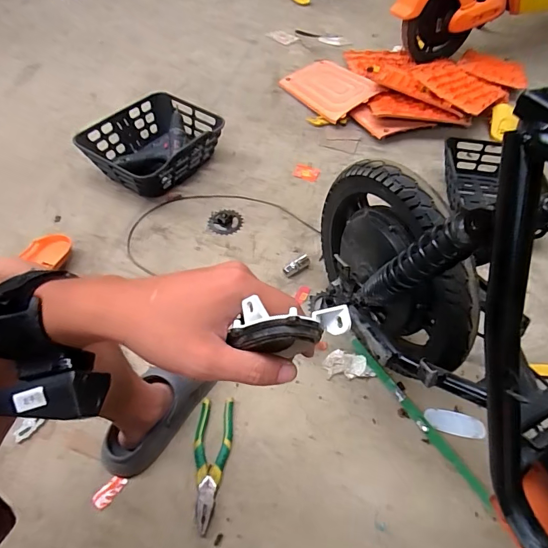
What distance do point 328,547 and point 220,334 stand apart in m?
0.557

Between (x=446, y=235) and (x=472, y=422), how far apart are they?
0.525 metres

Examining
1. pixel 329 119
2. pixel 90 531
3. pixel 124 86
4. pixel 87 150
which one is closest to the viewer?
pixel 90 531

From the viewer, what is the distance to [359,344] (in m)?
0.822

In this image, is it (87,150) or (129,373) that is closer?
(129,373)

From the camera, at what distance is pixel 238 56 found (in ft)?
4.943

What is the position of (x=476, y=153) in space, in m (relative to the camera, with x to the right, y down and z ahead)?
(0.616, -0.367, 1.119)

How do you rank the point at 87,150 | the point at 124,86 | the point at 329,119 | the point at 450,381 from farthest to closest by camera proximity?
1. the point at 124,86
2. the point at 329,119
3. the point at 87,150
4. the point at 450,381

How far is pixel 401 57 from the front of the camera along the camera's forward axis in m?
1.554

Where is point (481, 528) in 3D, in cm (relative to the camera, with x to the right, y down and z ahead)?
(34.0, 41.0, 64.5)

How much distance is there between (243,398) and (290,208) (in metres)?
0.527

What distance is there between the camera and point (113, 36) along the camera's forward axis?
5.544ft

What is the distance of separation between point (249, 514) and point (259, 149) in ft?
3.048

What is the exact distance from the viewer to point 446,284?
0.521 m

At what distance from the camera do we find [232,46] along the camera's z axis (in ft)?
5.000

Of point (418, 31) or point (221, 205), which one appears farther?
point (418, 31)

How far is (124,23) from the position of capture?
1714mm

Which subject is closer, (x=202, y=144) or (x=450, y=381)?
(x=450, y=381)

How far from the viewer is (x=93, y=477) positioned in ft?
2.355

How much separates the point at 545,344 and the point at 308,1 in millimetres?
1908

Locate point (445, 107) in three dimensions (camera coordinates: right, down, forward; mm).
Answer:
(573, -554, 1227)

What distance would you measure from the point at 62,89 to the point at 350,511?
151.5 cm

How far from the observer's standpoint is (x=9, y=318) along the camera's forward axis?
10.72 inches
